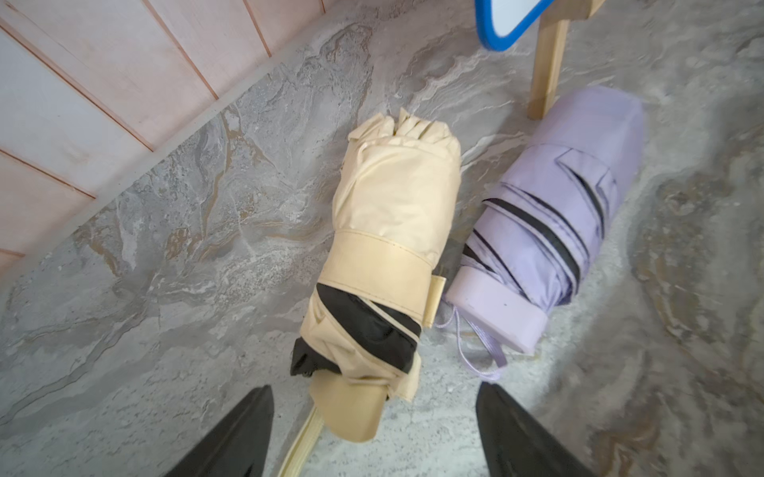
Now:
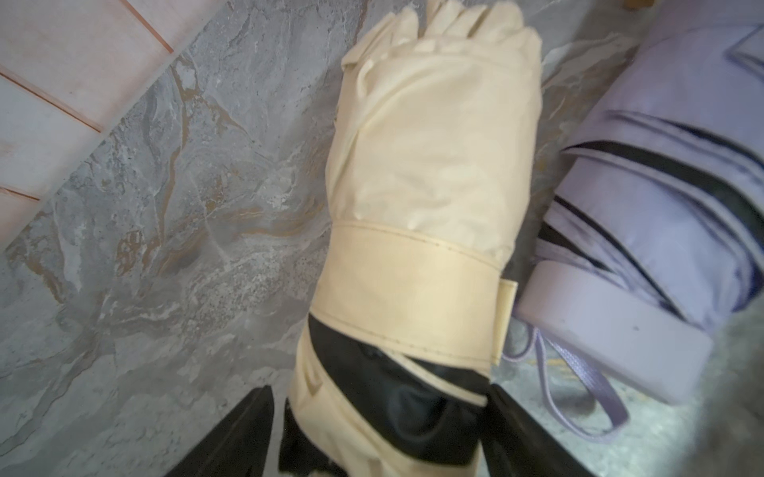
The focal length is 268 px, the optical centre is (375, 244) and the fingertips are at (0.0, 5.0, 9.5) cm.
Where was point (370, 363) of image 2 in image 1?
[353, 304]
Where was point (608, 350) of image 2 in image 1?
[489, 316]
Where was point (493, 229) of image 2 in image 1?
[426, 240]
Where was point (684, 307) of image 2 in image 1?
[529, 293]
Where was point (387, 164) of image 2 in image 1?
[370, 200]
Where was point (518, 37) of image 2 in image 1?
[445, 140]
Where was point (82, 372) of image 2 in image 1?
[131, 329]
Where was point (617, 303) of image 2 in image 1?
[496, 290]
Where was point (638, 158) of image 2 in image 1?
[511, 210]
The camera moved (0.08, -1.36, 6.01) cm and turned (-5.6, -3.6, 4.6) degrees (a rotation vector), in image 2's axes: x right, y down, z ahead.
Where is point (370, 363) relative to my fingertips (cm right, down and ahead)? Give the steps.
Same point in image 1: (353, 304)
Lens distortion: small
Corrected for the turn = (353, 304) rotated by (5.6, 3.6, -4.6) degrees = (374, 278)
Shift in y = 278 - 363 = -85 px
Pixels from centre = 278 - 244 = 34 px
Depth = (focal length × move down - pixels from centre × move ahead) / shift = (268 × (-1.36) - 34 × 6.01) / (-85) = (-364.48 - 204.34) / (-85) = -568.82 / (-85) = 6.7 cm
Right of the camera ≈ -0.1 cm
Down from the camera ≈ 2.8 cm
Offset = (right, down, depth) - fingertips = (-0.1, 2.8, 6.7) - (0.0, 5.0, 9.5) = (-0.1, -2.2, -2.8) cm
Between the fingers? no
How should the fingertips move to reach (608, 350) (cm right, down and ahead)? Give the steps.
Same point in image 1: (489, 316)
Lens distortion: small
Corrected for the turn = (489, 316) rotated by (5.6, 3.6, -4.6) degrees = (511, 280)
Shift in x = 511 - 608 = -97 px
Pixels from centre = 511 - 375 = 136 px
Depth = (focal length × move right - pixels from centre × move ahead) / shift = (268 × 0.08 - 136 × 6.01) / (-97) = (21.44 - 817.36) / (-97) = -795.92 / (-97) = 8.2 cm
Right of the camera ≈ 7.2 cm
Down from the camera ≈ 3.1 cm
Offset = (right, down, depth) - fingertips = (7.2, 3.1, 8.2) - (0.0, 5.0, 9.5) = (7.2, -1.9, -1.3) cm
Between the fingers? no
